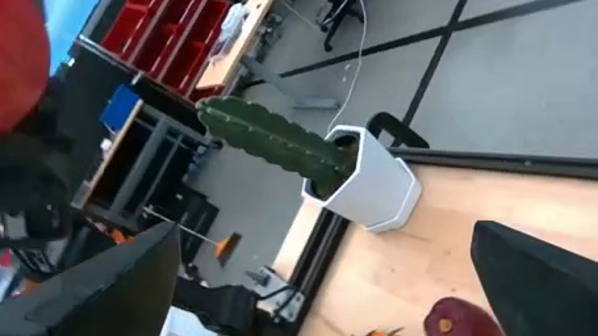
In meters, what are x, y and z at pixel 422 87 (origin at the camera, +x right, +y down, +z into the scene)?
(0.640, -0.420, 2.229)

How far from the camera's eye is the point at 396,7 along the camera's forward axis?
9.436ft

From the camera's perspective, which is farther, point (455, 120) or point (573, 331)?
point (455, 120)

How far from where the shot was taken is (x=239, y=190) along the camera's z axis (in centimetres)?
353.1

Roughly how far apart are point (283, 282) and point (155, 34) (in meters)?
4.001

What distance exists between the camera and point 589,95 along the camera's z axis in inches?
57.80

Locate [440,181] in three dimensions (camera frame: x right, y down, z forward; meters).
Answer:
(0.213, 0.021, 0.649)

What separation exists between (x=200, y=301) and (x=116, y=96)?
12.599 ft

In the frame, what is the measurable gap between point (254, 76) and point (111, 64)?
147.8 cm

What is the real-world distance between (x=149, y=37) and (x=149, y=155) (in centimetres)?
118.1

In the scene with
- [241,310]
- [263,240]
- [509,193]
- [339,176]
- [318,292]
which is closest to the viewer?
[509,193]

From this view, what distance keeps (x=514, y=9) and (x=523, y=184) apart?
68.91 inches

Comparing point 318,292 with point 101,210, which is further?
point 101,210

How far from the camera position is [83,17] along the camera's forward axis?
4.167m

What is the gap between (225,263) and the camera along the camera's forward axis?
10.099 ft

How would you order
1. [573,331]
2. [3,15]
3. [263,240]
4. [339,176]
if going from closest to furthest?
[573,331]
[3,15]
[339,176]
[263,240]

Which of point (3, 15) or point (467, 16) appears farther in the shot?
point (467, 16)

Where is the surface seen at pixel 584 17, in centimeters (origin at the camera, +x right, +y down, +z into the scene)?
(107.9, -57.0, 163.1)

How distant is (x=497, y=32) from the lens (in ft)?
6.480

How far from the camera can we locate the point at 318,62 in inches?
136.30

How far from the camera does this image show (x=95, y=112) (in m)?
4.142

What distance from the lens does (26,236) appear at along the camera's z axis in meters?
0.241

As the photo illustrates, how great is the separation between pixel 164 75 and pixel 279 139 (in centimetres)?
399.0
